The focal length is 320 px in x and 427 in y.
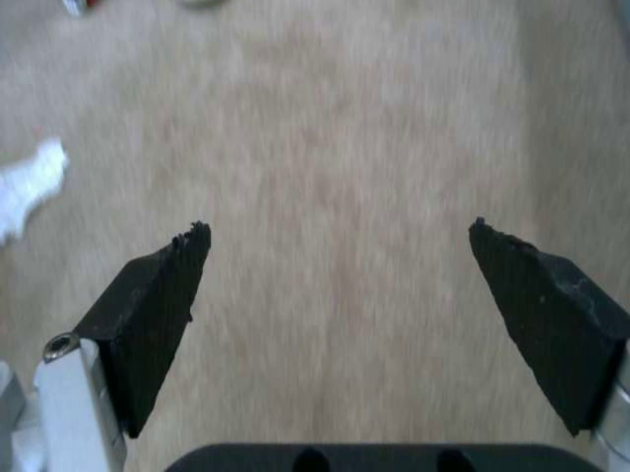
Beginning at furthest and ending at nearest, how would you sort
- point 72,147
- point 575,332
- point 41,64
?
point 41,64 → point 72,147 → point 575,332

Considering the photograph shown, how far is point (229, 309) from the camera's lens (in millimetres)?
289

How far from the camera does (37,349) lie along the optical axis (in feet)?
0.936

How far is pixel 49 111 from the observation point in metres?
0.426

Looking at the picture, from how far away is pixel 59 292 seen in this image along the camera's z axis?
0.308 meters

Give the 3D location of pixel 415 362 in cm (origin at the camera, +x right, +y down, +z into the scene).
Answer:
(8.1, 7.7, 25.9)

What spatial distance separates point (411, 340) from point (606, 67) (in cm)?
37.0

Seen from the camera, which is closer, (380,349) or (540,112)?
(380,349)

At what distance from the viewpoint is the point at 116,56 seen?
1.539ft

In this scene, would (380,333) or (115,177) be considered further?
(115,177)

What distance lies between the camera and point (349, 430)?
24.2cm

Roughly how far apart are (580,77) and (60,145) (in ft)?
2.101

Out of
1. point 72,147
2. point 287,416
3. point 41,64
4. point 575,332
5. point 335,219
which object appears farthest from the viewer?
point 41,64

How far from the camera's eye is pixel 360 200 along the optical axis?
0.330m

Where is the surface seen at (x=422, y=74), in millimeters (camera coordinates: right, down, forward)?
(135, -155, 405)

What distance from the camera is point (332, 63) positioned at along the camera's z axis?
0.425m

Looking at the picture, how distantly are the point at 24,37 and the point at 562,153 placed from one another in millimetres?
771

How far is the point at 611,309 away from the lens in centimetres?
7.4

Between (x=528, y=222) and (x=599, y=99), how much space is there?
0.173 metres

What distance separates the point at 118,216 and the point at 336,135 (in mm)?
249

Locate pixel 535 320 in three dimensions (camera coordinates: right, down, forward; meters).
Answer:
(0.060, 0.017, 0.087)
